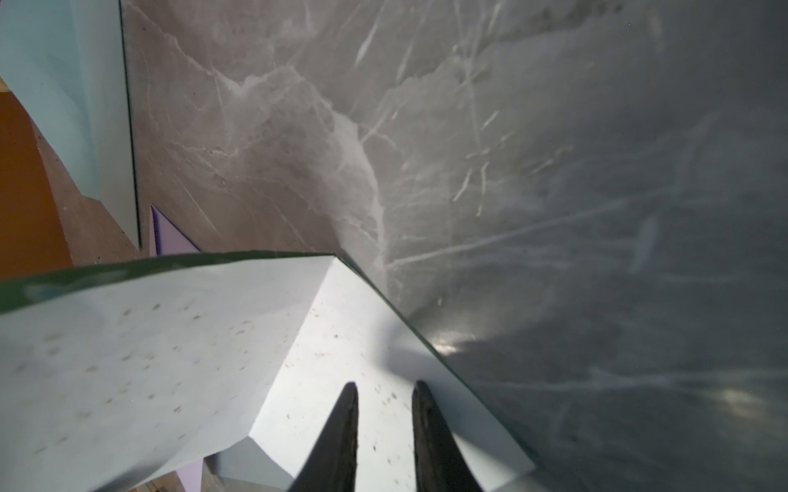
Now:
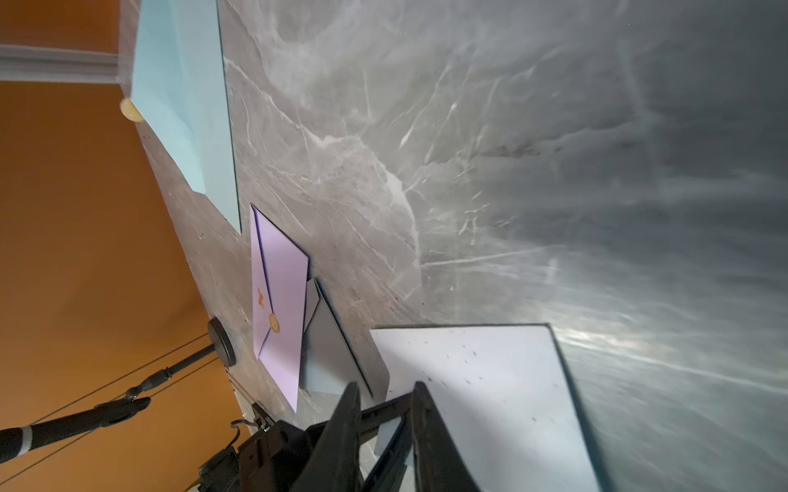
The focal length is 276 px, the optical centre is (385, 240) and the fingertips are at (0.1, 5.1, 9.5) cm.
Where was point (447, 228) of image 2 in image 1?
[434, 192]
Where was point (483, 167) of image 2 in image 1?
[503, 63]
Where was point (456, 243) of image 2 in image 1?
[449, 217]
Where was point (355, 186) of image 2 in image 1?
[286, 149]
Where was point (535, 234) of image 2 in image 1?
[607, 176]
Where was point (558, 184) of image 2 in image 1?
[662, 61]
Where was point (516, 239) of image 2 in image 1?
[567, 192]
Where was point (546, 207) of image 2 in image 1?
[632, 117]
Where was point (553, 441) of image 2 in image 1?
out of view
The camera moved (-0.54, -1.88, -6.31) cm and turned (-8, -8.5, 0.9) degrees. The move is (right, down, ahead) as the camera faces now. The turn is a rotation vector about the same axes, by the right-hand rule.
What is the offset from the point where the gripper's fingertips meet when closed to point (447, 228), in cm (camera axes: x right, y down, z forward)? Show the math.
Same point in image 1: (434, 192)
Lens distortion: small
Without the rotation = (434, 192) rotated by (8, 8.5, -0.9) degrees = (479, 147)
Shift in y = 147 - 228 = -81 px
Pixels from centre = 147 - 240 = -93 px
Depth = (focal length × move down - pixels from centre × move ahead) / shift = (276 × (-1.88) - (-93) × (-6.31)) / (-81) = (-518.88 - 586.83) / (-81) = -1105.71 / (-81) = 13.7 cm
Right of the camera = (x - centre x) × depth / focal length = (447 - 385) × 13.7 / 276 = 3.1 cm
Down from the camera = (y - centre y) × depth / focal length = (228 - 240) × 13.7 / 276 = -0.6 cm
From the fingertips = (right, down, depth) - fingertips = (3.1, -0.6, 13.7) - (0.1, 5.1, 9.5) = (3.0, -5.7, 4.2) cm
Between the fingers? no
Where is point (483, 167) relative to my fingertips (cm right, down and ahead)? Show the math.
Same point in image 1: (503, 63)
Lens distortion: small
Without the rotation = (503, 63) rotated by (8, 8.5, -0.9) degrees = (569, -19)
Shift in y = -19 - 167 = -186 px
Pixels from centre = -19 - 240 = -259 px
Depth = (focal length × move down - pixels from centre × move ahead) / shift = (276 × (-1.88) - (-259) × (-6.31)) / (-186) = (-518.88 - 1634.29) / (-186) = -2153.17 / (-186) = 11.6 cm
Right of the camera ≈ 4.1 cm
Down from the camera ≈ -2.9 cm
From the fingertips = (right, down, depth) - fingertips = (4.1, -2.9, 11.6) - (0.1, 5.1, 9.5) = (4.0, -8.0, 2.1) cm
Between the fingers? no
